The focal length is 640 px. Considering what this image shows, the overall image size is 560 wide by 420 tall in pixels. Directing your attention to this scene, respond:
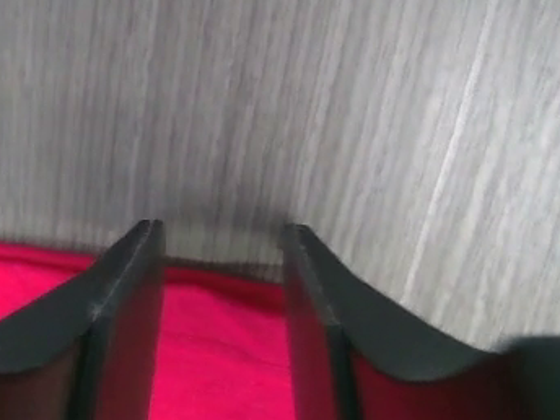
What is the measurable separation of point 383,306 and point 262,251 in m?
0.06

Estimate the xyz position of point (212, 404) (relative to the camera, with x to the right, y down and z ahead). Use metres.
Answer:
(-0.018, 0.051, 0.172)

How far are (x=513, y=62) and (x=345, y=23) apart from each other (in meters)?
0.04

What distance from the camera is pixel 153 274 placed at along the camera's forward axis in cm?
13.5

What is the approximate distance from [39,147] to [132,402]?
0.216 ft

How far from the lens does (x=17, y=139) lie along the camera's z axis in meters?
0.14

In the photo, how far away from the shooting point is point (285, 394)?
17.0cm

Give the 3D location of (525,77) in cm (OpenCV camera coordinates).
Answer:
(5.2, -2.9, 13.9)

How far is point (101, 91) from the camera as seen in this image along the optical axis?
14.1 cm

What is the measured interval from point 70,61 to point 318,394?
89 millimetres

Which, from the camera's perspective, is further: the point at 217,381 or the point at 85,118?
the point at 217,381

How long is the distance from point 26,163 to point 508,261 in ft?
0.38

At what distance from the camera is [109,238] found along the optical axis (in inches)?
6.06

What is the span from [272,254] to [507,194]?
0.06m

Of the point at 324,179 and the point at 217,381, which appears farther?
the point at 217,381

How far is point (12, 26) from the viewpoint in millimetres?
135

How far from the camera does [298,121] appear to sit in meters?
0.14

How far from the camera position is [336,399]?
0.271 ft

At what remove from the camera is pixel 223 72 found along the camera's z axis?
0.14m

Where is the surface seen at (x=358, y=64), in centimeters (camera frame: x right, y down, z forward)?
(1.7, -3.2, 13.8)

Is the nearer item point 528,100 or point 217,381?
point 528,100
